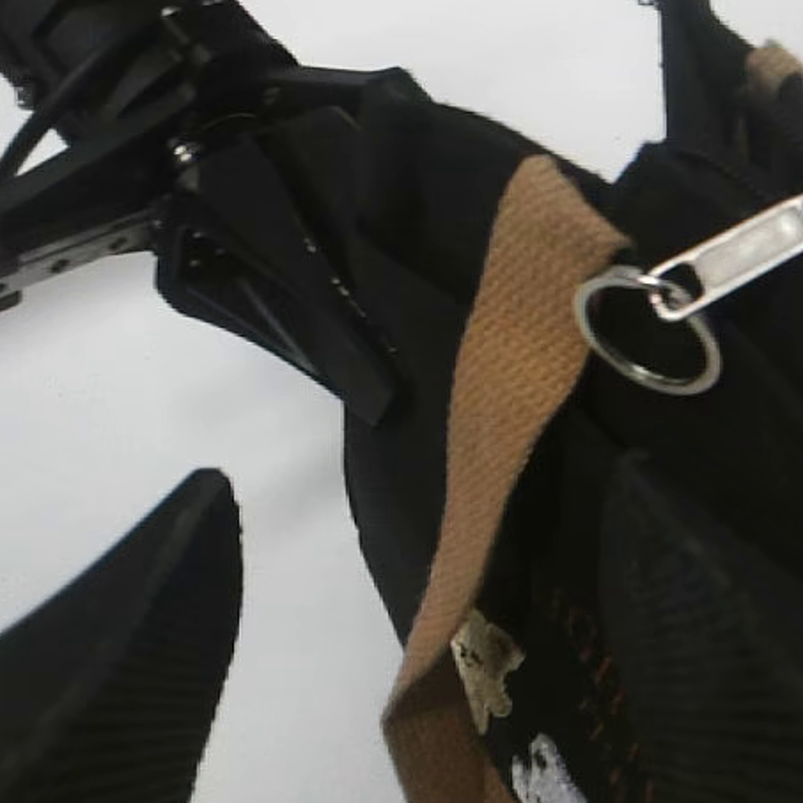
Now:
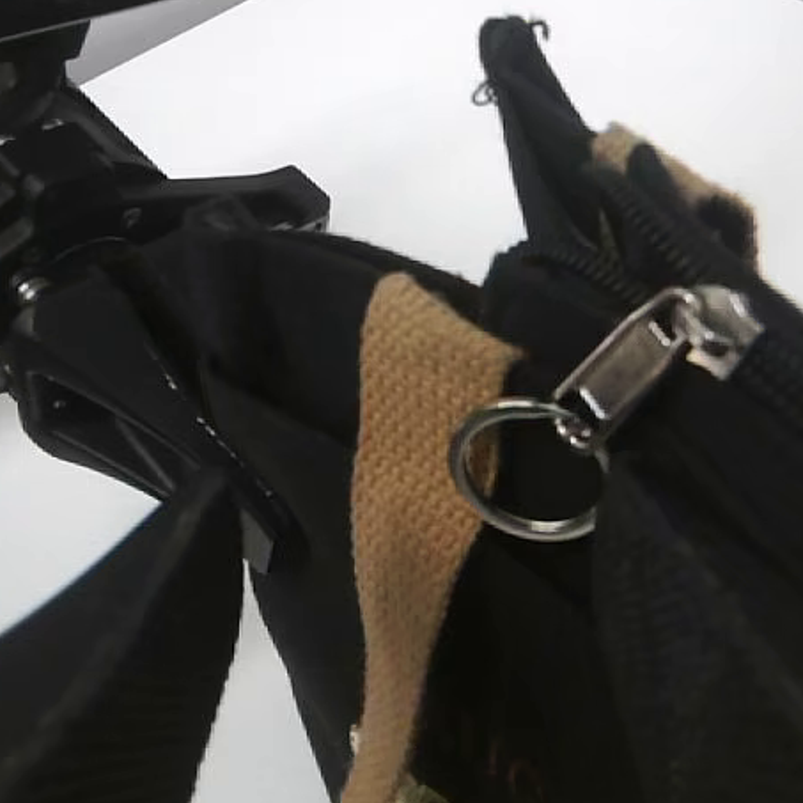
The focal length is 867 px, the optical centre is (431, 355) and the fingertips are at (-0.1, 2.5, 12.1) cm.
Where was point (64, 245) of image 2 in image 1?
[212, 115]
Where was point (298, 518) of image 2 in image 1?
[413, 373]
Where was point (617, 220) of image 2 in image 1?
[762, 127]
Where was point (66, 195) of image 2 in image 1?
[227, 67]
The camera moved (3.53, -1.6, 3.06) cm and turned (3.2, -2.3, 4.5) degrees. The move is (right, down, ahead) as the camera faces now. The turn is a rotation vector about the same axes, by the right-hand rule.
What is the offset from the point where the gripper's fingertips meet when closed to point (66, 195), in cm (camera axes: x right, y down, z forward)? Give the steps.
Match in image 1: (227, 67)
Lens distortion: small
With the camera's turn undone = (227, 67) rotated by (-3.2, 2.3, -4.5) degrees = (247, 137)
Shift in x = 247 - 66 = 181 px
Pixels from centre = 247 - 431 = -184 px
Depth = (focal length * move right - pixels from centre * move ahead) / shift = (867 * 3.53 - (-184) * 3.06) / 181 = (3060.51 - (-563.04)) / 181 = 3623.55 / 181 = 20.0 cm
Right of the camera = (x - centre x) * depth / focal length = (66 - 431) * 20.0 / 867 = -8.4 cm
Down from the camera = (y - centre y) * depth / focal length = (195 - 355) * 20.0 / 867 = -3.7 cm
Offset = (right, down, depth) - fingertips = (-8.4, -3.7, 20.0) - (-0.1, 2.5, 12.1) = (-8.3, -6.2, 7.9) cm
Between the fingers? no
